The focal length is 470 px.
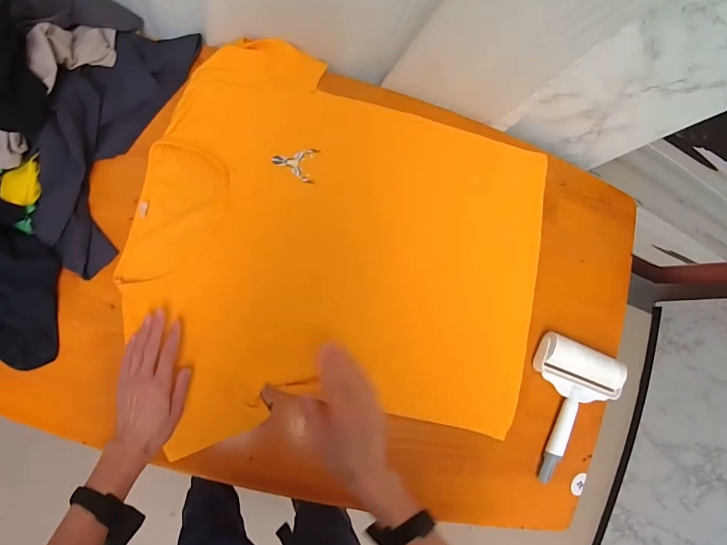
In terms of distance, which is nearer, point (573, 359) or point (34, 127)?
point (34, 127)

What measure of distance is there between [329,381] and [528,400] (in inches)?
12.94

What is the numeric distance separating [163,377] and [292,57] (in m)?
0.472

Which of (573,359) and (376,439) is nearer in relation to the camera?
(376,439)

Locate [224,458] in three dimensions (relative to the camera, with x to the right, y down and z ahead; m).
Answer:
(-0.183, 0.244, 0.567)

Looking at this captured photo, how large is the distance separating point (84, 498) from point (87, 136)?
455 millimetres

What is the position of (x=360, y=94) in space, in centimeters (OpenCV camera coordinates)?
(-0.1, -26.0, 64.9)

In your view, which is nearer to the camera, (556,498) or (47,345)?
(47,345)

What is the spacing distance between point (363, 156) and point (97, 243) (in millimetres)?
376

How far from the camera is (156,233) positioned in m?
0.566

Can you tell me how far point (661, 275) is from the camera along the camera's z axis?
1396 mm

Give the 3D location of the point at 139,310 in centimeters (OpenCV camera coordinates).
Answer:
(-28.4, 4.2, 54.9)

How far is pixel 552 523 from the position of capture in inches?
25.54

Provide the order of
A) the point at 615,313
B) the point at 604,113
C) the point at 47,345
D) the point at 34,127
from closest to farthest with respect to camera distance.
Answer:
the point at 34,127 → the point at 47,345 → the point at 604,113 → the point at 615,313

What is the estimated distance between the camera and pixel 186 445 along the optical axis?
21.49 inches

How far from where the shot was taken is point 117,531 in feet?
1.321

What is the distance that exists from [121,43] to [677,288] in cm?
173.3

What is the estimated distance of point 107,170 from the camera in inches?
22.45

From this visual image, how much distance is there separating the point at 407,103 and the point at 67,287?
541 millimetres

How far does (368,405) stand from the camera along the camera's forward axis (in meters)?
0.499

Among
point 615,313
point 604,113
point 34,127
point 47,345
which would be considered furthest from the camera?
point 615,313

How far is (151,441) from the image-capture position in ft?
1.553

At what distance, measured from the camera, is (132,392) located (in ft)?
1.563
